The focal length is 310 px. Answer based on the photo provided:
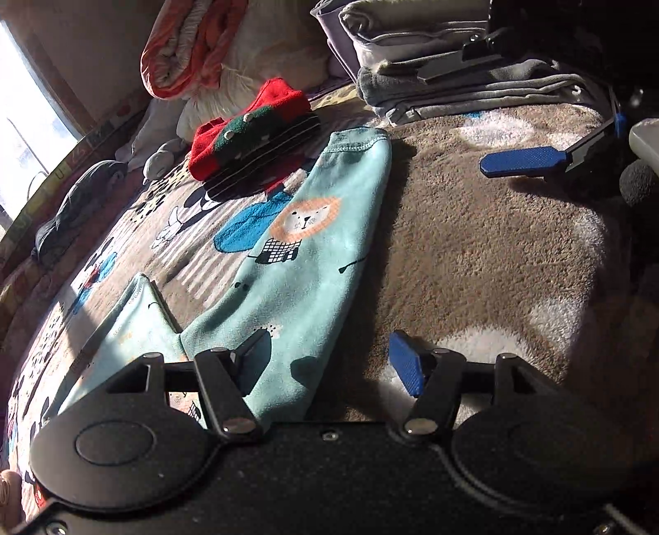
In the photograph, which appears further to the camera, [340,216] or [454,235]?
[340,216]

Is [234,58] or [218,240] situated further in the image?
[234,58]

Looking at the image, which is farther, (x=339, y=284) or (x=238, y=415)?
(x=339, y=284)

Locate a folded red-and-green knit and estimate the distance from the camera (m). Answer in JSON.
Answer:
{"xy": [246, 127], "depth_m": 0.359}

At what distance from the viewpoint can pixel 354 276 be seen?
0.18 m

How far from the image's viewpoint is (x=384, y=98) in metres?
0.28

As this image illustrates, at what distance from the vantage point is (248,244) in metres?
0.28

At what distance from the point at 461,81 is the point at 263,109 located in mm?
246

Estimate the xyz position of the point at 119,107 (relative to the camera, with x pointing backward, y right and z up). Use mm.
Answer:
(-1193, -1143, 851)

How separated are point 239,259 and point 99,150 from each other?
1.56m

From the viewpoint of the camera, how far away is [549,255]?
0.13 metres

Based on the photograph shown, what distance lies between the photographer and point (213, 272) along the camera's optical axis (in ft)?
0.91

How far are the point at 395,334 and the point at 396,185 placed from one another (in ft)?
0.46

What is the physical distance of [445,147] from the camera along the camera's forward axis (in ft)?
0.77

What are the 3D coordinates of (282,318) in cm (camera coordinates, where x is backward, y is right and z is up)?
(-18.6, -3.0, -3.3)

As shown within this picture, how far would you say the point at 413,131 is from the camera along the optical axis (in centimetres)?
27.6

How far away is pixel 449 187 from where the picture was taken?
7.91 inches

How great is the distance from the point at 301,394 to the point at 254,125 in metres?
0.34
